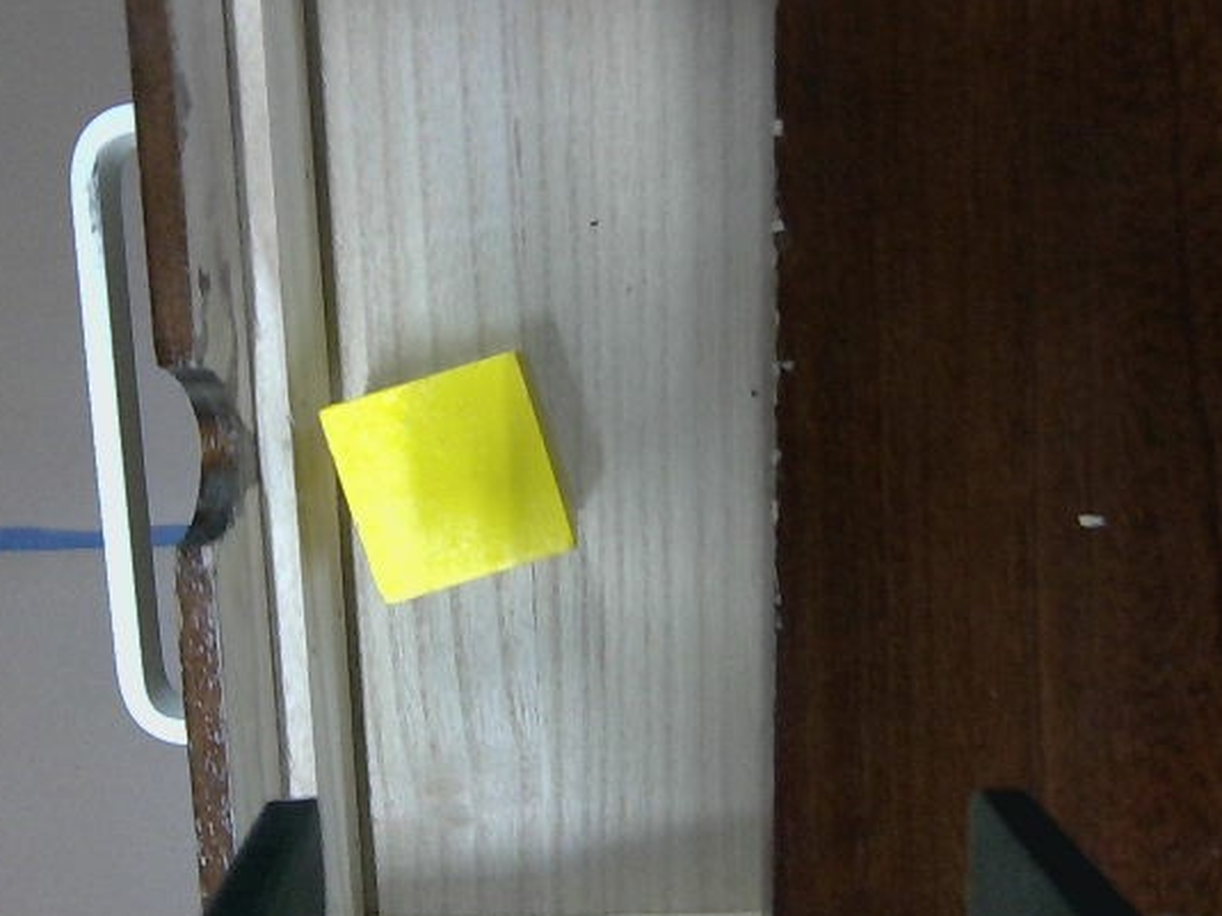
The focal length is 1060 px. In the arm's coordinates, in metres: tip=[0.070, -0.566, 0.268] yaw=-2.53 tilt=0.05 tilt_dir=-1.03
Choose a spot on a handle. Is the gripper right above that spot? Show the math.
Handle: pixel (106, 142)
Where the gripper would land: (602, 605)
Gap right in the image: about -0.120 m
Gap up in the image: about 0.126 m
Image right, in the arm's axes = (cos(yaw), sin(yaw)) = (cos(-2.53), sin(-2.53)) = (-0.819, -0.574)
Image up, in the arm's axes = (-sin(yaw), cos(yaw)) = (0.574, -0.819)
Move = gap right * image right + gap up * image up = -0.120 * (-0.819, -0.574) + 0.126 * (0.574, -0.819) = (0.171, -0.034) m
Goal = tip + move = (0.070, -0.566) + (0.171, -0.034) = (0.241, -0.600) m
Length of the move = sqrt(0.171^2 + (-0.034)^2) = 0.174 m
Lined up (within 0.02 m)? 0.174 >= 0.02, so no
